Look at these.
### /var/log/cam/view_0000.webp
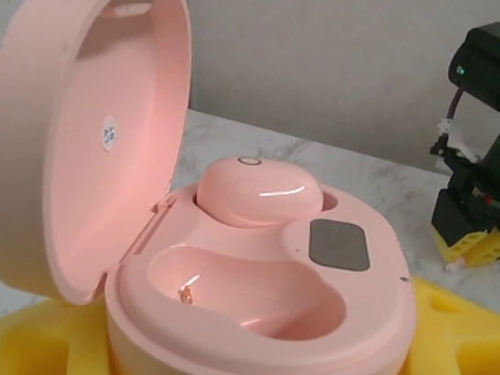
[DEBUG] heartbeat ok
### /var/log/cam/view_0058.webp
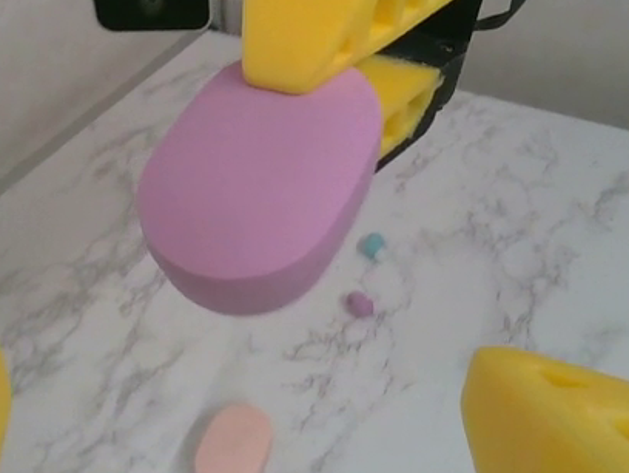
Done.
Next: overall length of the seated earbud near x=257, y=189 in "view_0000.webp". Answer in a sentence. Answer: The maximum extent of the seated earbud near x=257, y=189 in "view_0000.webp" is roughly 2.1 centimeters.
